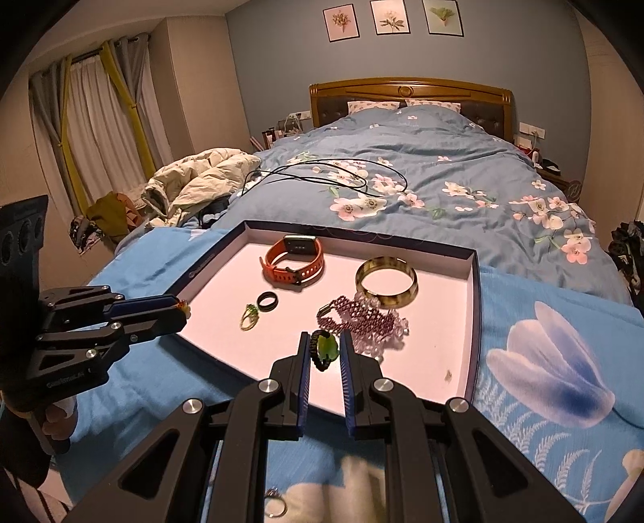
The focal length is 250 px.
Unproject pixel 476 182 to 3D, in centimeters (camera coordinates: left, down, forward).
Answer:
(-53.6, -33.7, 69.8)

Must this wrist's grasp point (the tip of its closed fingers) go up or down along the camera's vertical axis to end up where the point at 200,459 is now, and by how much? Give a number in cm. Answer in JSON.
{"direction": "down", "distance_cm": 1.8}

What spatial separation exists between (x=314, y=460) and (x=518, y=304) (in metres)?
0.232

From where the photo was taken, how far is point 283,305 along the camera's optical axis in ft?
0.795

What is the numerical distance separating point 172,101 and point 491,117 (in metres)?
2.893

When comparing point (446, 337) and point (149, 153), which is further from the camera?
point (149, 153)

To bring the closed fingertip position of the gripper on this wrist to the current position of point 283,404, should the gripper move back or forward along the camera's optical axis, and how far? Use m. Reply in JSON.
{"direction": "back", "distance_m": 0.054}

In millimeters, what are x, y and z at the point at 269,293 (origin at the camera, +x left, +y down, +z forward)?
(56, 15, 253)

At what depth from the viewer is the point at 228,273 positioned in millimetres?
295

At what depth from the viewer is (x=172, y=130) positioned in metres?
1.898

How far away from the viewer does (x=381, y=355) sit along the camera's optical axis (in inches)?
7.31

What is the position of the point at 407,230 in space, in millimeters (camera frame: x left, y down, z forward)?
(-169, -97, 472)

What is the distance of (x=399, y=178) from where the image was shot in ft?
2.458

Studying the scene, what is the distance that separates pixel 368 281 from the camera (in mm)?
249

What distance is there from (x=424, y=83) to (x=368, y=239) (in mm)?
2083

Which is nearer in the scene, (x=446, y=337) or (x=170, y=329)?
(x=170, y=329)

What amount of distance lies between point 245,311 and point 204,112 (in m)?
2.686

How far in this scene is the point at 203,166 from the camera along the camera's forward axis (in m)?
0.836

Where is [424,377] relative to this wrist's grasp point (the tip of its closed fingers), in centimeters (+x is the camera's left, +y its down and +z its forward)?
(-7.5, 3.8, 3.5)

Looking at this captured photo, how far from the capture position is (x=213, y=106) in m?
1.971

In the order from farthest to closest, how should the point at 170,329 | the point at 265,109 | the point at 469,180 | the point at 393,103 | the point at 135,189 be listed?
the point at 265,109, the point at 135,189, the point at 393,103, the point at 469,180, the point at 170,329

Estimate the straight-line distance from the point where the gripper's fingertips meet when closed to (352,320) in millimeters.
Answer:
81

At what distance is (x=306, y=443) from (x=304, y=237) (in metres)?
0.213

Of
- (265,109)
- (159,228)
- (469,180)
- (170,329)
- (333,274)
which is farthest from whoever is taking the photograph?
(265,109)

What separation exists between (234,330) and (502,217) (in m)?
0.633

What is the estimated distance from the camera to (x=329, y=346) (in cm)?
12.4

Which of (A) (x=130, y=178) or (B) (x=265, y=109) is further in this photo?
(B) (x=265, y=109)
